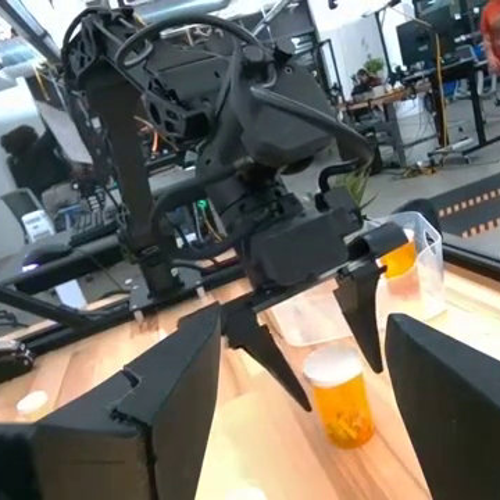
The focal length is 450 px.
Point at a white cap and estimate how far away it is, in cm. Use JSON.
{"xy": [332, 365], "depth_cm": 33.9}
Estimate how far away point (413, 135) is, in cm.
456.6
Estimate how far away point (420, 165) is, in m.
4.321
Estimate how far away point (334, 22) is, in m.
4.768
